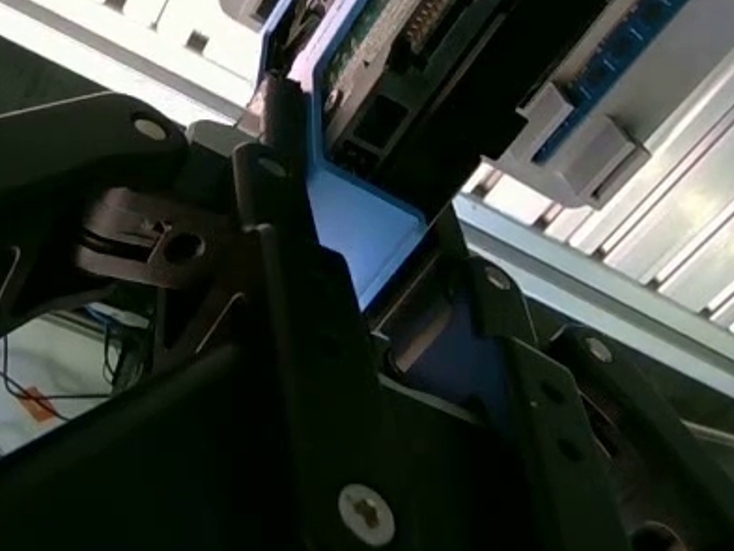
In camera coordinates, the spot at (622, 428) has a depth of 11.5cm.
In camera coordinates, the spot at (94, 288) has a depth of 10.5cm.
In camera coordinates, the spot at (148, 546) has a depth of 6.1cm.
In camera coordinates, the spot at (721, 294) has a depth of 43.1cm.
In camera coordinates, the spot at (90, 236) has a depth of 10.1cm.
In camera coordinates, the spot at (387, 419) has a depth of 7.9cm.
